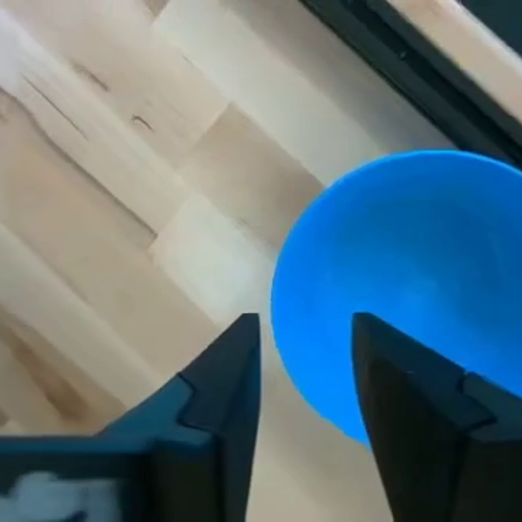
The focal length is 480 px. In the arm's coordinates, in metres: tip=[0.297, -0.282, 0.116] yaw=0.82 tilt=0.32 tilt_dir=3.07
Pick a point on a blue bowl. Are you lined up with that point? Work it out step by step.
Blue bowl: pixel (437, 244)
Where the gripper would land: (345, 273)
Gap right in the picture: about 0.041 m
Gap up in the picture: about 0.013 m
Picture right, in the arm's axes = (cos(yaw), sin(yaw)) = (cos(0.82), sin(0.82)) = (0.682, 0.731)
Picture up, in the arm's axes = (-sin(yaw), cos(yaw)) = (-0.731, 0.682)
Move = gap right * picture right + gap up * picture up = 0.041 * (0.682, 0.731) + 0.013 * (-0.731, 0.682) = (0.018, 0.039) m
New position = tip + move = (0.297, -0.282) + (0.018, 0.039) = (0.315, -0.243) m
Length of the move = sqrt(0.018^2 + 0.039^2) = 0.043 m
Lined up (within 0.02 m)? 0.043 >= 0.02, so no
